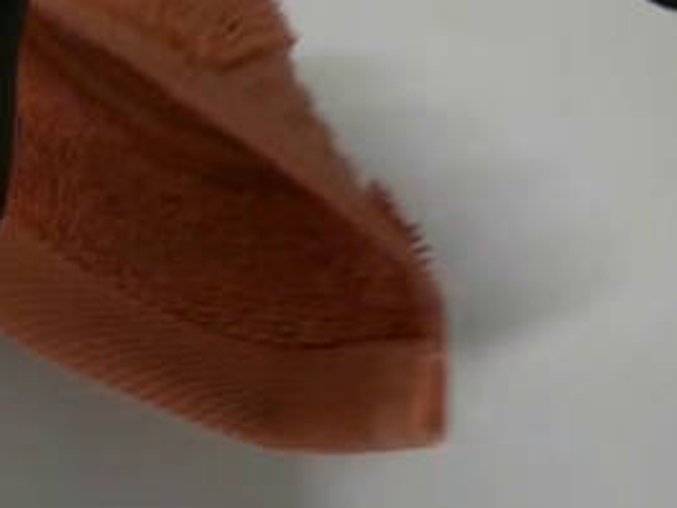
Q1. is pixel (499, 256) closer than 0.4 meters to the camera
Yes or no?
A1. yes

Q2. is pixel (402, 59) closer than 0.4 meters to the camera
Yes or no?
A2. yes

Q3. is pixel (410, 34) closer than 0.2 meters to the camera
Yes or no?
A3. no

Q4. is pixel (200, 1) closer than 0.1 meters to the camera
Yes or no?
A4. no

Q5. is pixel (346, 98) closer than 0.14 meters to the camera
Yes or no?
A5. no

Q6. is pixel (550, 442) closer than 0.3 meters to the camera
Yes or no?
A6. yes

